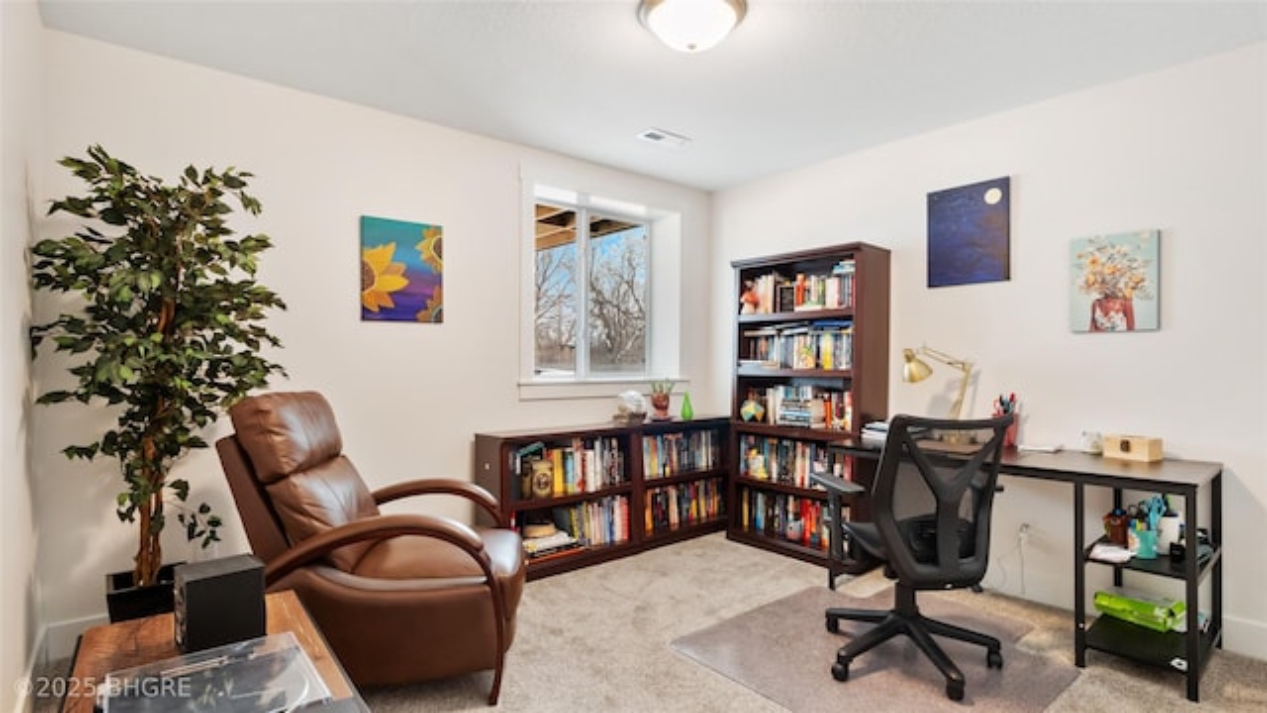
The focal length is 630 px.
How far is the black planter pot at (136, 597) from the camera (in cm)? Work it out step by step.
Edge pixels: (110, 622), (181, 564)
Real span ≈ 32.3 cm
Apparent span = sqrt((181 - 110)^2 + (622 - 564)^2) = 92 px
Depth = focal length * real span / apparent span = 630 * 32.3 / 92 = 221.2 cm
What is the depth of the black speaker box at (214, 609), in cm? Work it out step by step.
Edge pixels: (221, 557), (221, 646)
Real span ≈ 21.3 cm
Apparent span = 646 - 557 = 89 px
Depth = focal length * real span / apparent span = 630 * 21.3 / 89 = 150.8 cm
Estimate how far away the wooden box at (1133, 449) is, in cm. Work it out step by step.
Edge pixels: (1101, 447), (1163, 450)
Real span ≈ 25.9 cm
Apparent span = sqrt((1163 - 1101)^2 + (450 - 447)^2) = 62 px
Depth = focal length * real span / apparent span = 630 * 25.9 / 62 = 263.2 cm
